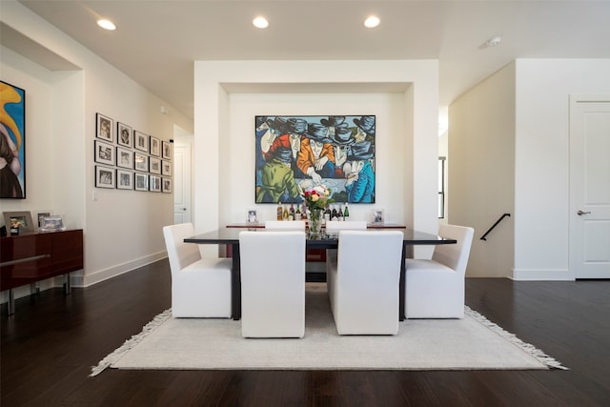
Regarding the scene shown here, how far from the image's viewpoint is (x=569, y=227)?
3773 millimetres

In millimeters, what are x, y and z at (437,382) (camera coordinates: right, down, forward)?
(760, 1024, 1622)

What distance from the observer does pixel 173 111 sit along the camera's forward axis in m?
5.59

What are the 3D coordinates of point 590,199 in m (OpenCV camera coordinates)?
(3.81, -0.05, 3.79)

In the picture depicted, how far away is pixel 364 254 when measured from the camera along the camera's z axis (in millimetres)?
2068

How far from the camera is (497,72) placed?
417 centimetres

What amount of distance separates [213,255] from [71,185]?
1884mm

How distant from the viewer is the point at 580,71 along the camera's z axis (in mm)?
3801

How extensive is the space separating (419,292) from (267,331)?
53.0 inches

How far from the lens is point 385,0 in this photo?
2637 mm

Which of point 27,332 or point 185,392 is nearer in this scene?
point 185,392

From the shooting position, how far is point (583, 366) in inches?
70.4

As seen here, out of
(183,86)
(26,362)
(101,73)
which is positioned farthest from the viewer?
(183,86)

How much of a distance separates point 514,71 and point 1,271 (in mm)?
6089

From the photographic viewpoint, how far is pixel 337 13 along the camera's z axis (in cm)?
281

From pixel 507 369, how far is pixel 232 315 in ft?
6.69

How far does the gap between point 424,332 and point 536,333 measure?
2.86 feet

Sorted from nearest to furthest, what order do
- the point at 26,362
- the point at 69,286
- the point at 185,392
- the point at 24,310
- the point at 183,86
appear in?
the point at 185,392 < the point at 26,362 < the point at 24,310 < the point at 69,286 < the point at 183,86

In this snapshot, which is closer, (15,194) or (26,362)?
(26,362)

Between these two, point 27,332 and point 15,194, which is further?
point 15,194

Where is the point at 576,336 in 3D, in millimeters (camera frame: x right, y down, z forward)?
(2078, 1023, 2176)

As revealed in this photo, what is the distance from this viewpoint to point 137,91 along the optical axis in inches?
177

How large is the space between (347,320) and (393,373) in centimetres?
49
